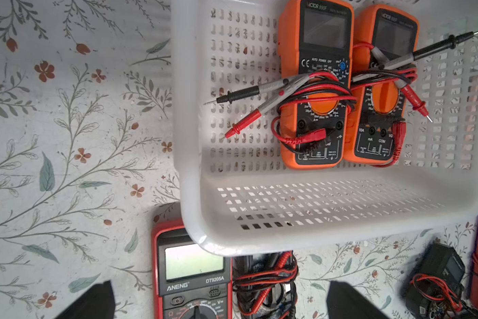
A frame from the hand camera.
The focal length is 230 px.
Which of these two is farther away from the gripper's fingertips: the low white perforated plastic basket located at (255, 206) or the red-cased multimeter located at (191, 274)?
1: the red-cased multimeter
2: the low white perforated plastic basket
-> 1: the red-cased multimeter
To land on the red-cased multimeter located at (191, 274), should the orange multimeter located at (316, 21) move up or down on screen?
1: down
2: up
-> 1: down
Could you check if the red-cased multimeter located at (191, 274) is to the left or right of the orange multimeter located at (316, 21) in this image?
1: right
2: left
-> 2: left
